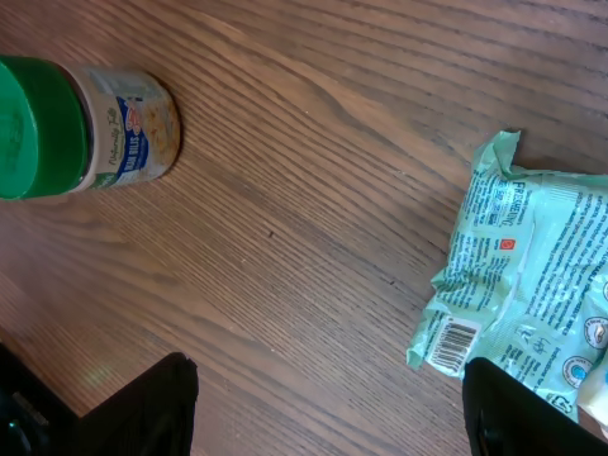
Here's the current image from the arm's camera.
Q1. Which way do you tap the jar, left or right in this view, to open the gap between it and the pale green tissue pack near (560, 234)?
A1. Left.

Q2. Would a rightward swipe starting at the pale green tissue pack, as seen by the camera, head toward the jar?
A2. No.

